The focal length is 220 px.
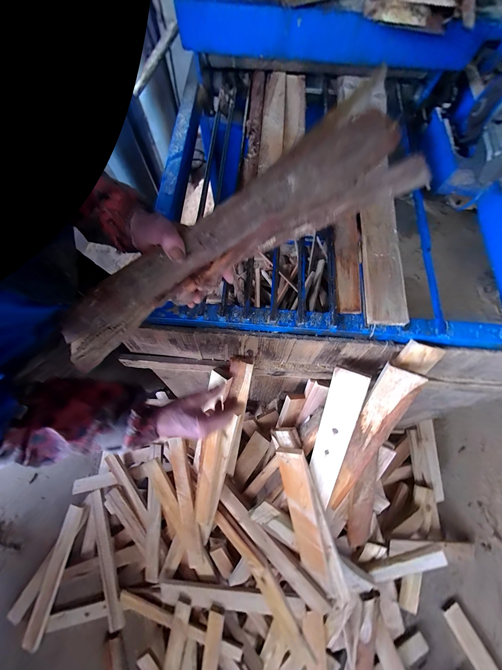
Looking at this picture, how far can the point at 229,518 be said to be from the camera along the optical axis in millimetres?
730

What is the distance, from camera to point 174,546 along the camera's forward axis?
844mm

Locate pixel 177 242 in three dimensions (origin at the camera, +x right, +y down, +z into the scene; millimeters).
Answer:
(-89, -113, 267)

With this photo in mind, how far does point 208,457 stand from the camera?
0.63 metres

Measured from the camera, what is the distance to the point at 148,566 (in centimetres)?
87.3

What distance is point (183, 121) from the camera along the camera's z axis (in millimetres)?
575

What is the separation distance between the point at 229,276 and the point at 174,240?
0.288ft

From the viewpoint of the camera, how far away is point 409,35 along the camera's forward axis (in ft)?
1.61

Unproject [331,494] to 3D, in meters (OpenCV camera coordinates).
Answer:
(0.221, 0.440, 0.602)

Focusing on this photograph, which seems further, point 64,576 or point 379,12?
point 64,576

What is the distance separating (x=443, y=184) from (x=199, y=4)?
2.420 feet

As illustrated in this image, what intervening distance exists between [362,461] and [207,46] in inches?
43.35

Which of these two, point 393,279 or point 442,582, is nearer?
point 393,279

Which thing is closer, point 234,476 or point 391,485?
point 234,476

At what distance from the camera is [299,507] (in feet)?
1.99

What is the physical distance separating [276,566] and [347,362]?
0.68 m

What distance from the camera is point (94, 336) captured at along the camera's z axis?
1.087 feet

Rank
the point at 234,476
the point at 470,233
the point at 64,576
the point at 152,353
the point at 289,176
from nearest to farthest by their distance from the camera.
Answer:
the point at 289,176 < the point at 152,353 < the point at 234,476 < the point at 64,576 < the point at 470,233

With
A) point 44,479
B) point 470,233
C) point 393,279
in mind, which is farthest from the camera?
point 470,233

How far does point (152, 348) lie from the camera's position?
20.89 inches

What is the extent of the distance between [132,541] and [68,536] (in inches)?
11.63

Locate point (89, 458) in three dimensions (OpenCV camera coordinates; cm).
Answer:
(-78.6, 60.2, 106.6)

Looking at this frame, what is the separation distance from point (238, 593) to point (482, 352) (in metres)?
1.10
